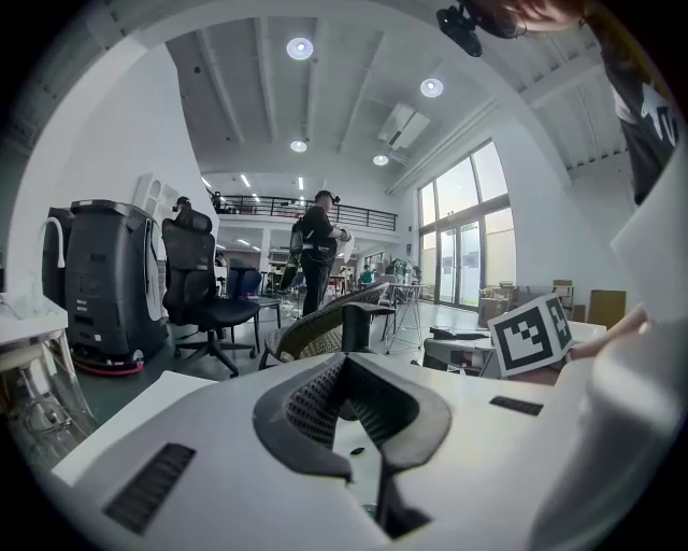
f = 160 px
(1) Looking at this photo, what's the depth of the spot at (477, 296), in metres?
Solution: about 3.32 meters
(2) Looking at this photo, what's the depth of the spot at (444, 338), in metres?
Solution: about 0.23 meters
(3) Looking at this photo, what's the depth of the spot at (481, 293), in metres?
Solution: about 2.97 meters
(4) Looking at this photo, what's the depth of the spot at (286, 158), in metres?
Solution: about 5.16 meters
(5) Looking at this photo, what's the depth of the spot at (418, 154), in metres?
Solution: about 4.39 meters
